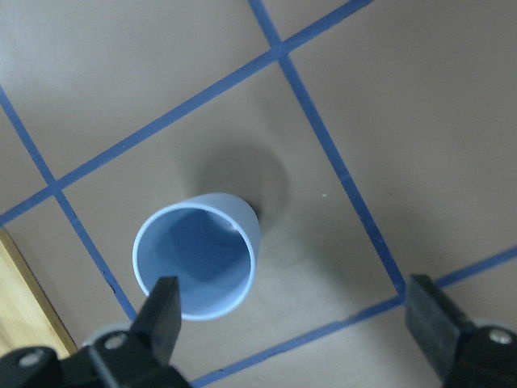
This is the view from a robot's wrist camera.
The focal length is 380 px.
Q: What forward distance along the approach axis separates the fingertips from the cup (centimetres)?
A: 15.6 centimetres
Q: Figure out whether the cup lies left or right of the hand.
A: left
